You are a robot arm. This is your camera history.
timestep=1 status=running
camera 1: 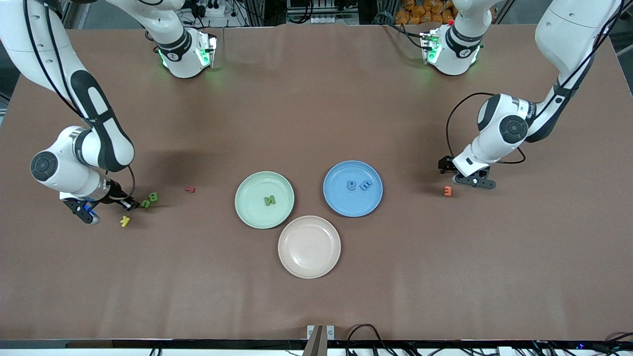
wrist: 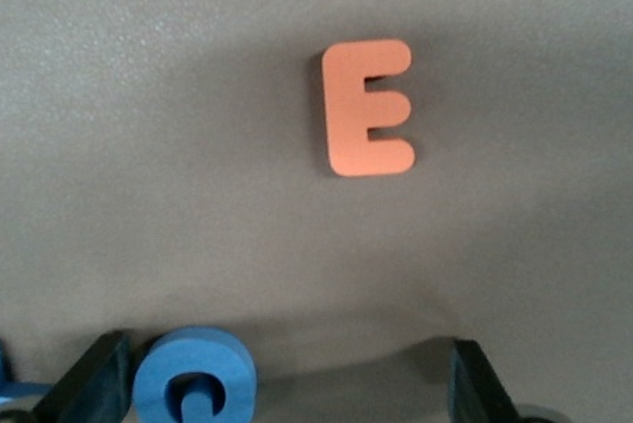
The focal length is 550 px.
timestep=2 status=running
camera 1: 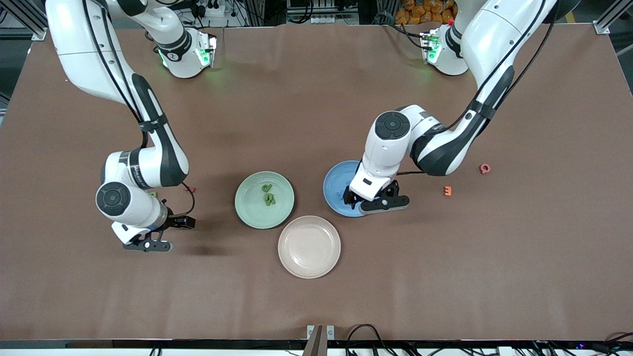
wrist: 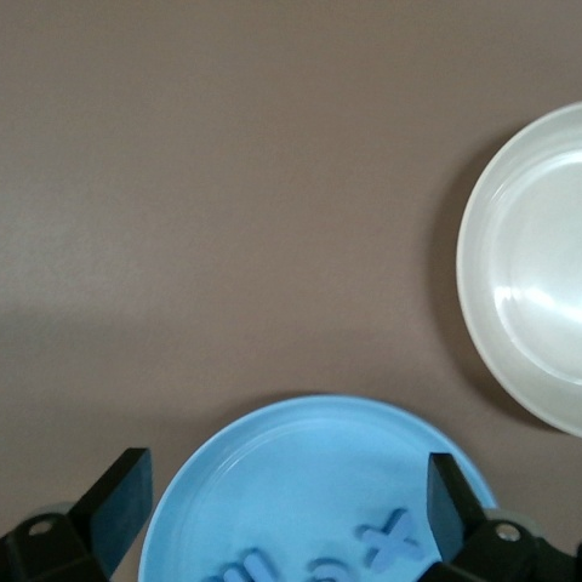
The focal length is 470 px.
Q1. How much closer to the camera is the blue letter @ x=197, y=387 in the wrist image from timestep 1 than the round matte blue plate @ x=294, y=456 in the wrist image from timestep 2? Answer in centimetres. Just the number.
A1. 12.6

